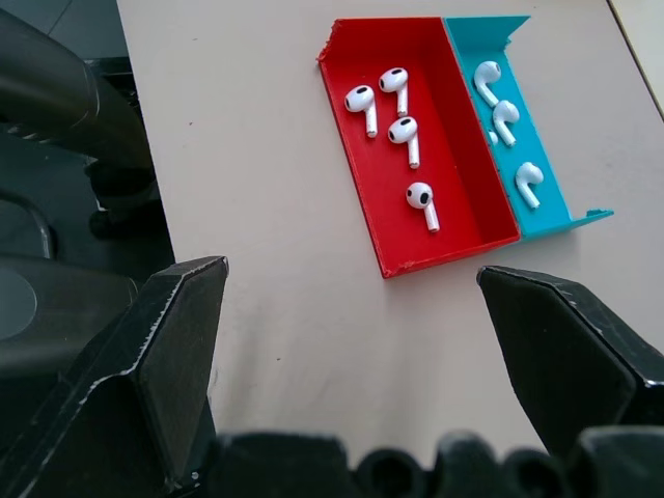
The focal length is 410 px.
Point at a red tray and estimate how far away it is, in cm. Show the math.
Pixel: (478, 223)
Edges: (347, 155), (475, 116)
Apparent size = √((475 − 347)² + (155 − 116)²) = 134 px
Actual size ≈ 7.8 cm
Distance from the camera = focal length × actual size / apparent size = 410 × 7.8 / 134 = 23.9 cm
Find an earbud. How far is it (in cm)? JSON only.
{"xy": [358, 101], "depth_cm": 24.0}
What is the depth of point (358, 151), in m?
0.244
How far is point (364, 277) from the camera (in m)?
0.225
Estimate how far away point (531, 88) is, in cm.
29.4
